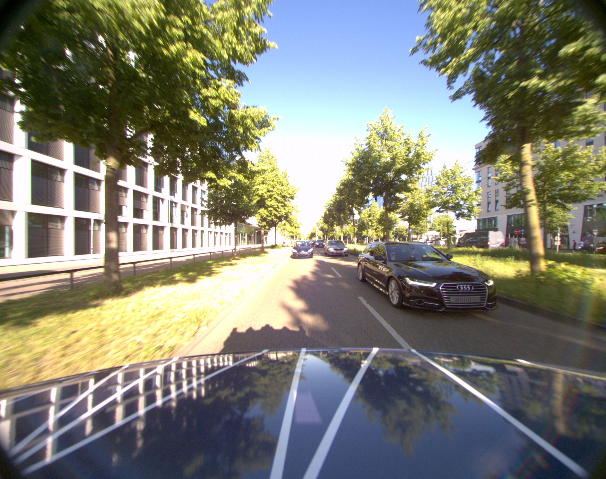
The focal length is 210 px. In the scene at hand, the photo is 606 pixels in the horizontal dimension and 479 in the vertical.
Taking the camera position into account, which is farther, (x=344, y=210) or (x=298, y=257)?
(x=344, y=210)

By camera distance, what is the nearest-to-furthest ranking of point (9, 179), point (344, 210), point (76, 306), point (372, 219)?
point (76, 306) < point (9, 179) < point (344, 210) < point (372, 219)

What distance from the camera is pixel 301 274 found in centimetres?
1008

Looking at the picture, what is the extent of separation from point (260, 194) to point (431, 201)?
69.9 ft

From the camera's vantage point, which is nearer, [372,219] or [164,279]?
[164,279]

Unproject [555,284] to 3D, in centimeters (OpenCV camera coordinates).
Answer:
(581, 98, 491)

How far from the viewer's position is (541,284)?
526 centimetres

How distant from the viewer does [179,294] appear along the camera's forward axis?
21.0 feet

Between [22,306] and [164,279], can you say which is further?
[164,279]

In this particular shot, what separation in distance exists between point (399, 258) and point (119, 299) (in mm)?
8244

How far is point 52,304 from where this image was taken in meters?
5.40

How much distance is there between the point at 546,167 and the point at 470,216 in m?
12.5

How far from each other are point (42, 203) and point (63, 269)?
5367 millimetres

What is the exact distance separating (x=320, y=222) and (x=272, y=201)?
42.8 metres

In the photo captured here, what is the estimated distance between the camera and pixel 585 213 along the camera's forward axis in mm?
32212

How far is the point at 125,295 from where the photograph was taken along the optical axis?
571 cm

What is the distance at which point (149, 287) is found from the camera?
288 inches

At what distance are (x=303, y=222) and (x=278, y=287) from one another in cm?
5547

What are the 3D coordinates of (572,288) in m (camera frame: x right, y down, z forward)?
(5.98, 1.05, 4.75)

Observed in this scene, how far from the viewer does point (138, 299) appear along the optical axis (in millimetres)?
5837

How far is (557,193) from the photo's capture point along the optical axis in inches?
610

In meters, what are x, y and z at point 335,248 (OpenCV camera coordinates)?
(2.86, 0.62, 19.34)

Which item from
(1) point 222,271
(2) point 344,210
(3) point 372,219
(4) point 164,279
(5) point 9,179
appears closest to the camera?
(4) point 164,279
